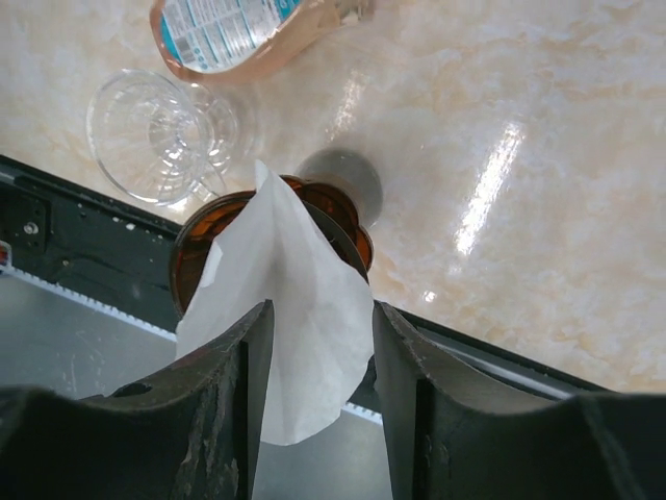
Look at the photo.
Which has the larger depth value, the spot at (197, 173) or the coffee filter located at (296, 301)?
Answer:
spot at (197, 173)
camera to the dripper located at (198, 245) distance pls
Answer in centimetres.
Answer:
21
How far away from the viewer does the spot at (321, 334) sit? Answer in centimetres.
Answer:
18
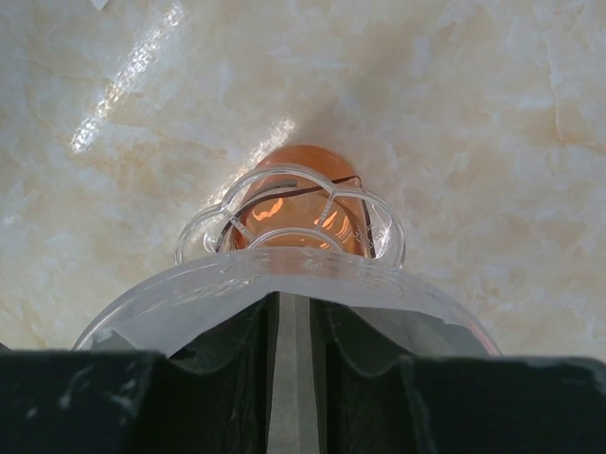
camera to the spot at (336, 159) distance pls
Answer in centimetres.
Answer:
27
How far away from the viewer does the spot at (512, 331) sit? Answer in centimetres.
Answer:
31
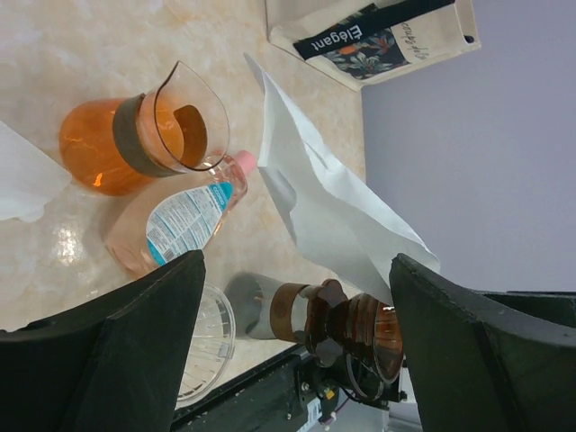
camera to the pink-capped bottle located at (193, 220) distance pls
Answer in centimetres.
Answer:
35
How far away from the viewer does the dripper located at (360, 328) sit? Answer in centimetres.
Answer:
34
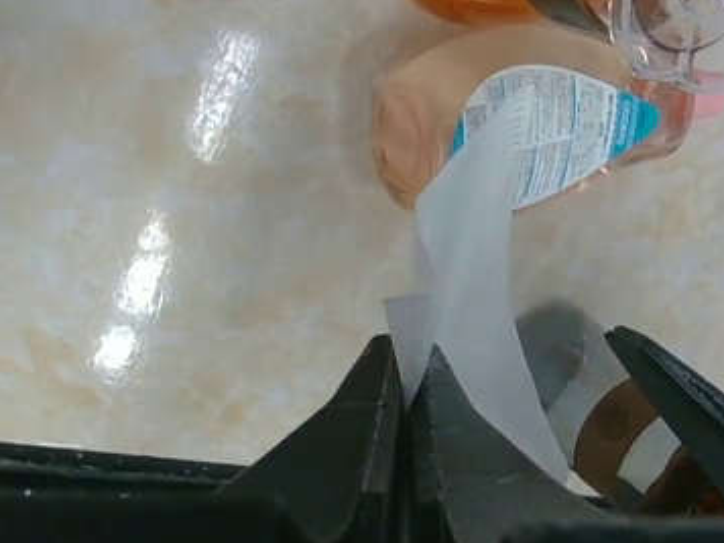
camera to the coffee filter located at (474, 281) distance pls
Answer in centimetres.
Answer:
16
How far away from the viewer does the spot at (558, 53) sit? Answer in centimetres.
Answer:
35
